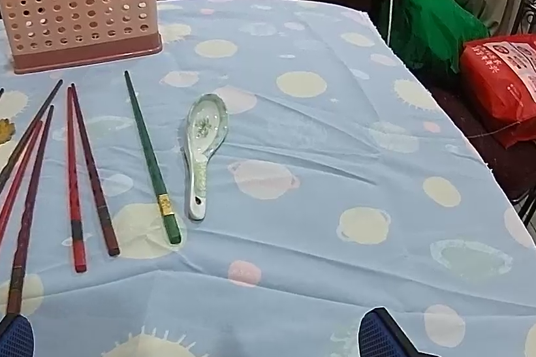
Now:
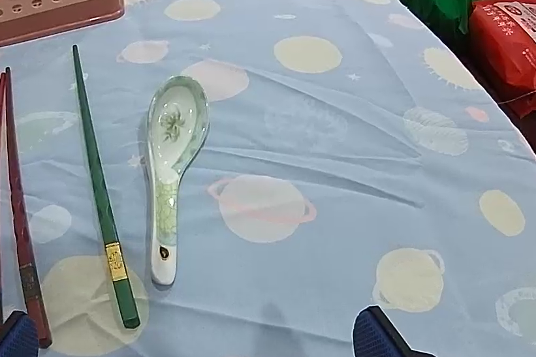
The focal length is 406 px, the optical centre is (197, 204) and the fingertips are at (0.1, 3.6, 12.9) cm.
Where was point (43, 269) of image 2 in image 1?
[114, 211]
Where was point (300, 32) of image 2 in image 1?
[298, 68]
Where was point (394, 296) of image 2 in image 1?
[351, 234]
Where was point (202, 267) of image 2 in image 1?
[223, 210]
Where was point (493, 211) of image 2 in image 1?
[434, 190]
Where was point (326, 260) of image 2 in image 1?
[305, 210]
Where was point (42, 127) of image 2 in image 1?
[107, 125]
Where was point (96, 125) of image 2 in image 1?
[147, 126]
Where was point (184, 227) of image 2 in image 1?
[210, 188]
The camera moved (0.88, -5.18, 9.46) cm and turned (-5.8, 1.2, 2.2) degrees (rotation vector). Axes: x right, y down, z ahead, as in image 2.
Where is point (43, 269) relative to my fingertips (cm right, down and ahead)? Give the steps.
In image 1: (114, 211)
Lens distortion: small
Without the rotation = (114, 211) rotated by (5.8, -1.2, -2.2) degrees = (104, 173)
Parallax in y = 173 - 269 = -96 px
Pixels from centre = 173 - 204 = -31 px
Depth = (focal length × move down - pixels from centre × move ahead) / parallax = (406 × (-5.18) - (-31) × 9.46) / (-96) = (-2103.08 - (-293.26)) / (-96) = -1809.82 / (-96) = 18.9 cm
Right of the camera ≈ -7.6 cm
Down from the camera ≈ 3.2 cm
From the fingertips = (right, down, depth) - fingertips = (-7.6, 3.2, 18.9) - (0.1, 3.6, 12.9) = (-7.7, -0.4, 6.0) cm
If I closed now, would that point be between the fingertips? no
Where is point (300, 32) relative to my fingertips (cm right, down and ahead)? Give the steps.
In image 1: (298, 68)
Lens distortion: too large to triangulate
Depth ≈ 31.0 cm
Right of the camera ≈ 8.6 cm
Down from the camera ≈ -14.4 cm
From the fingertips = (right, down, depth) - fingertips = (8.6, -14.4, 31.0) - (0.1, 3.6, 12.9) = (8.5, -18.0, 18.1) cm
If I closed now, would that point be between the fingertips? no
